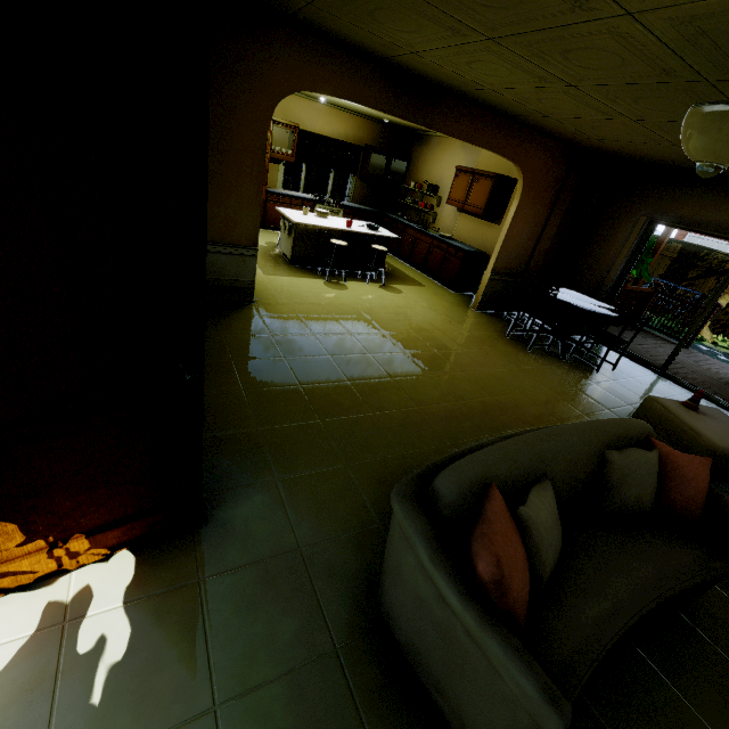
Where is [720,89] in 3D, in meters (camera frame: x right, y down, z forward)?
(2.36, -1.82, 2.41)

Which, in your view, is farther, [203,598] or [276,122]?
[276,122]

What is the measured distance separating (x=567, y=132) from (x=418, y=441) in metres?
4.73

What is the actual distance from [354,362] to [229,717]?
9.58 feet

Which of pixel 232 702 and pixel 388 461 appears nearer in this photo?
pixel 232 702

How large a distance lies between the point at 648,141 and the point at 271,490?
5.49 metres

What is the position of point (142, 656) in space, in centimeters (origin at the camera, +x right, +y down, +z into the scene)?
(-88, 116, 144)

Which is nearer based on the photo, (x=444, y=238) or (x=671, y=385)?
(x=671, y=385)

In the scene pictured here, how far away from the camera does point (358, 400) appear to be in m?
3.32

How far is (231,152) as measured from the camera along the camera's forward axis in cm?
375

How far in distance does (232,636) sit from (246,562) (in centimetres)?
33

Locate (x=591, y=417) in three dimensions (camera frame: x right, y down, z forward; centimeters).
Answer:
(254, 59, 408)

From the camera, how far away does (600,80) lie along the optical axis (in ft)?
9.15

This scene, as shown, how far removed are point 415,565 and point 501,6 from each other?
2.97m

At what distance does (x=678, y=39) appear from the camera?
6.41 ft

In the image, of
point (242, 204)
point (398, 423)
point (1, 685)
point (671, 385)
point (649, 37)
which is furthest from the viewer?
point (671, 385)

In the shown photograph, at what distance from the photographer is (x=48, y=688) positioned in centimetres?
131

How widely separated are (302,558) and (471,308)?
573 centimetres

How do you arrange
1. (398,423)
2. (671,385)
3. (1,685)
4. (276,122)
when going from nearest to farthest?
(1,685), (398,423), (671,385), (276,122)

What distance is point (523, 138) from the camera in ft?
17.2

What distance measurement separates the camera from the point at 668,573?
5.88ft

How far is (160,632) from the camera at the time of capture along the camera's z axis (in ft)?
4.99

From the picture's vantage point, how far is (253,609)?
1.67 metres
